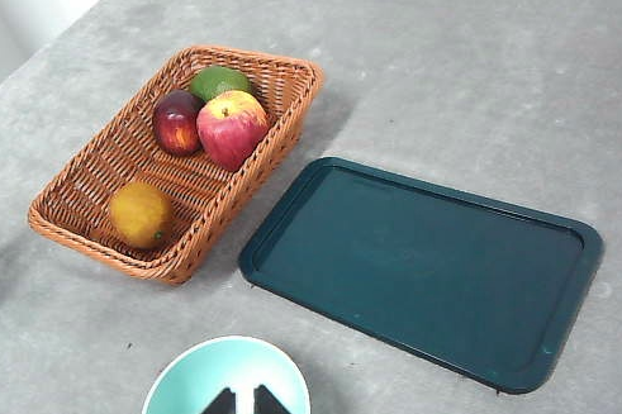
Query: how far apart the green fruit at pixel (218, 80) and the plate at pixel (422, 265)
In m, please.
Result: 0.295 meters.
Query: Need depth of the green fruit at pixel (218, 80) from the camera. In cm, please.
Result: 60.9 centimeters.
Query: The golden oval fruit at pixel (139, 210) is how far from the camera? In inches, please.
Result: 21.4 inches.
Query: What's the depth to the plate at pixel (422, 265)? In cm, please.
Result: 48.1 centimeters.
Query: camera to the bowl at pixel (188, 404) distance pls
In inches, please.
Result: 16.9 inches.
